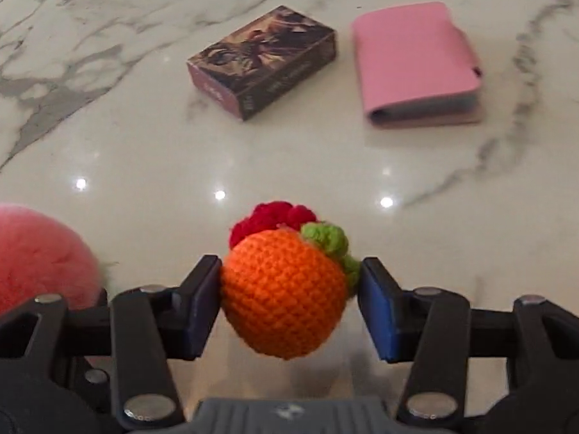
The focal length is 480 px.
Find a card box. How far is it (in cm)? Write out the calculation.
Location: (262, 63)
Opposite edges: (208, 96), (320, 23)
Apparent size = √((320 - 208)² + (96 - 23)²) = 134 px
Real size ≈ 9.1 cm
Depth = focal length · real size / apparent size = 480 · 9.1 / 134 = 32.6 cm
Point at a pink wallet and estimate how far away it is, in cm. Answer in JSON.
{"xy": [415, 63], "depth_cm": 28.9}
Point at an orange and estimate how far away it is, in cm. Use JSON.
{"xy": [285, 294], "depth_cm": 11.6}
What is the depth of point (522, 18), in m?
0.352
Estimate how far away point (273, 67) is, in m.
0.297
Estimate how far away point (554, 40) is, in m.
0.329
